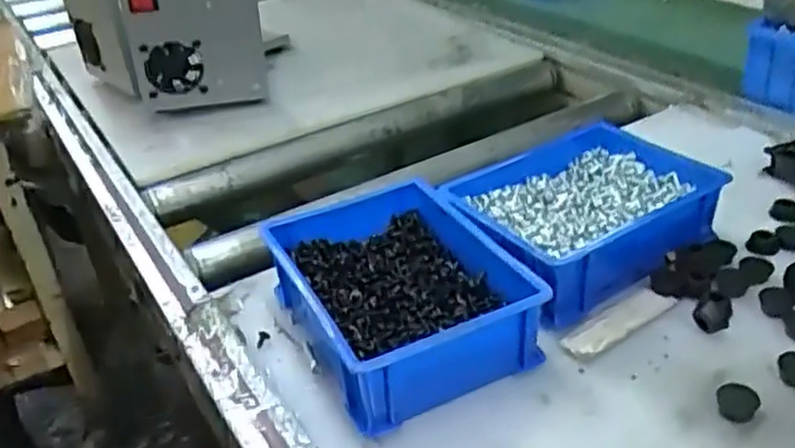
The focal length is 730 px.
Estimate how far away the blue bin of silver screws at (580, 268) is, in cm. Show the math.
Edge pixels: (440, 188), (731, 176)
Real size: about 24.2 cm
Size in pixels = sqrt((731 - 440)^2 + (188 - 176)^2) = 291 px
Distance = focal length * real size / size in pixels = 730 * 24.2 / 291 = 60.7 cm
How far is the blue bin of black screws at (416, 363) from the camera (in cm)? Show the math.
Edge pixels: (317, 358), (527, 266)
Real size: about 16.9 cm
Size in pixels = sqrt((527 - 317)^2 + (358 - 266)^2) = 229 px
Distance = focal length * real size / size in pixels = 730 * 16.9 / 229 = 53.9 cm
